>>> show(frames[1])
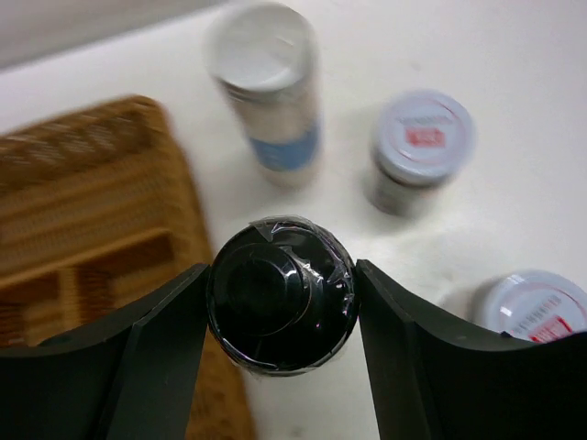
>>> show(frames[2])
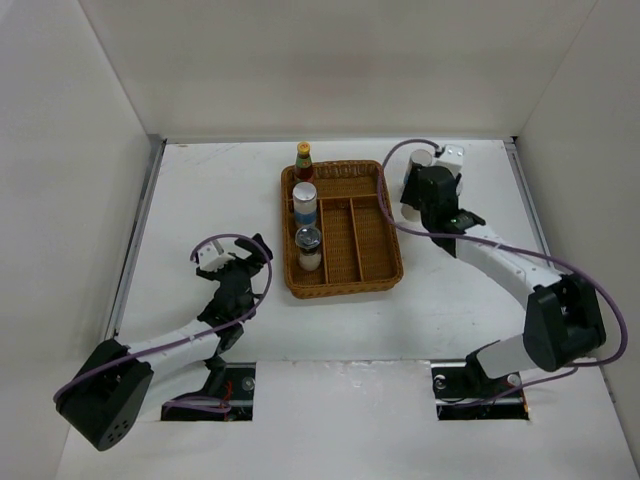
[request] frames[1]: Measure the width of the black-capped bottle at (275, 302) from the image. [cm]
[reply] ~5.1 cm
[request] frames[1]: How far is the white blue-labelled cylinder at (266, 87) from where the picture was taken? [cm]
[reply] ~19.1 cm
